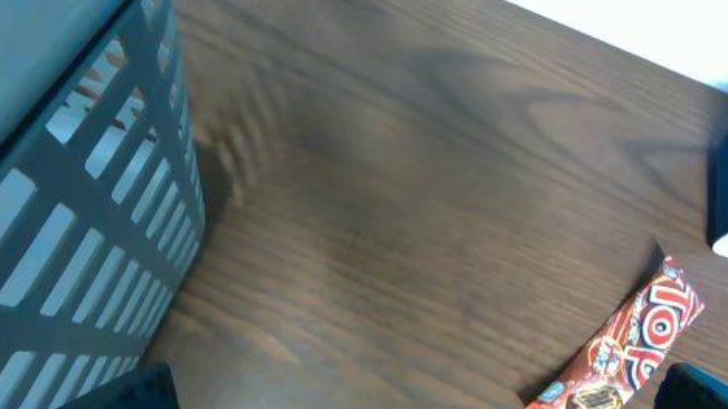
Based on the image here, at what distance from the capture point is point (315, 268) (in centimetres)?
34.7

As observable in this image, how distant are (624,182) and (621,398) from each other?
0.177 m

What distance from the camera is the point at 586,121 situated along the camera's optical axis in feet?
1.361

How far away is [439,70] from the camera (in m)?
0.411

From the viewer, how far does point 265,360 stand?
0.325m

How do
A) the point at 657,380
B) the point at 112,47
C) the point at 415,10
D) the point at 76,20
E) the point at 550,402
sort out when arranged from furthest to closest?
1. the point at 415,10
2. the point at 657,380
3. the point at 550,402
4. the point at 112,47
5. the point at 76,20

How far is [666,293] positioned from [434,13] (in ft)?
0.956

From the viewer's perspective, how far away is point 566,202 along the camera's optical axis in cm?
38.8

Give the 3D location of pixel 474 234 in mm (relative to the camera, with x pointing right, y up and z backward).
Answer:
(83, -23, -370)

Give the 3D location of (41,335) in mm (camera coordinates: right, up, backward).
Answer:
(-103, -42, -170)

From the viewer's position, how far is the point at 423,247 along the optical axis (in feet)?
1.187

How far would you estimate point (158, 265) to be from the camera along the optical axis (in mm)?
273

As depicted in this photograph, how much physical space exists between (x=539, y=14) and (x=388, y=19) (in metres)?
0.142

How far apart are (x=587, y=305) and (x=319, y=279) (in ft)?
0.658

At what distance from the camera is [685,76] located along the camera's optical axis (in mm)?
446

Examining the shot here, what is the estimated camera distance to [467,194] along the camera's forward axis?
1.244 ft

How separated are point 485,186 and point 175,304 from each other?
0.232 metres

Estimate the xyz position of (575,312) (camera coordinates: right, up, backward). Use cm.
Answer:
(15.8, -8.1, -36.1)

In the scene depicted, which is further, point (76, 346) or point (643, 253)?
point (643, 253)

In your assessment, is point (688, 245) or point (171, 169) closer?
point (171, 169)

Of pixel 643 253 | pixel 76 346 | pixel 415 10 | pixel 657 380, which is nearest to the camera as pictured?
pixel 76 346

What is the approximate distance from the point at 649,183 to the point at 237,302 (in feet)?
1.117

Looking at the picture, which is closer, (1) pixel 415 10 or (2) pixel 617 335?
(2) pixel 617 335
